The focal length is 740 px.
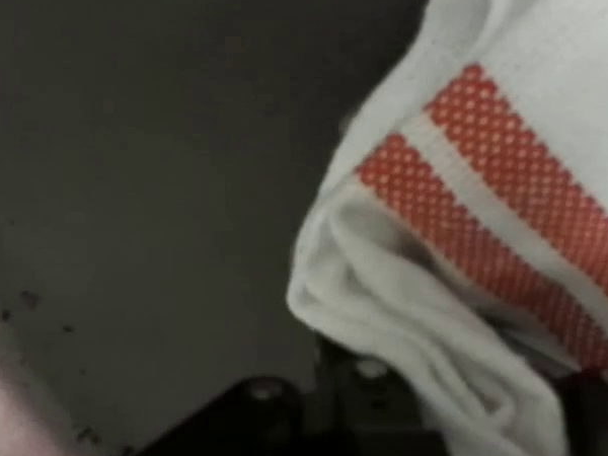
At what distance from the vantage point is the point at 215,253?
176 millimetres

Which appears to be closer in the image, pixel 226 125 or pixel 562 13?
pixel 562 13

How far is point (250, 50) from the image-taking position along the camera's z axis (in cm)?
15.3

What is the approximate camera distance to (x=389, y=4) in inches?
5.71

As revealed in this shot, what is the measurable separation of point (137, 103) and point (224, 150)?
0.022 metres

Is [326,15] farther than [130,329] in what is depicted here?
No

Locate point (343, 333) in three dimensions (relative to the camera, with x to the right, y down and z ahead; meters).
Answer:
(0.007, 0.019, 0.135)

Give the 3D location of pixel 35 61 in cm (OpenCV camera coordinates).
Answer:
(-5.9, -3.7, 16.2)

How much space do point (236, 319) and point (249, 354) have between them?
0.035 feet

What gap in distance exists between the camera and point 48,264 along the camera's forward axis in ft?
0.612

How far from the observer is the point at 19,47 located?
0.530 ft

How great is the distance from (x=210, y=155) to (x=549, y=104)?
73 mm

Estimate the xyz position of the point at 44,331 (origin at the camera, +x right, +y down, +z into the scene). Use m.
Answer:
(-0.070, 0.028, 0.196)

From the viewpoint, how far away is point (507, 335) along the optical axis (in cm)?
14.0

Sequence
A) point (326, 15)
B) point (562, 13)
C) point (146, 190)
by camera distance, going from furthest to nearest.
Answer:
point (146, 190) → point (326, 15) → point (562, 13)

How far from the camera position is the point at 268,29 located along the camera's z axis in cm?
15.0

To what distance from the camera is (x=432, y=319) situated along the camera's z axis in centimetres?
12.9

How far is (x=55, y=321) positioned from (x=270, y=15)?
0.101m

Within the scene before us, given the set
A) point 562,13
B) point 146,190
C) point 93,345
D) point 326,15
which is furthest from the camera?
point 93,345

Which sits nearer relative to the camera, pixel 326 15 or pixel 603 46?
pixel 603 46

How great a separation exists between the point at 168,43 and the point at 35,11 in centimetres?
3.0

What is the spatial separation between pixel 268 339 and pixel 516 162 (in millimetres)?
81

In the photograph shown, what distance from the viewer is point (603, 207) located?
0.426 ft
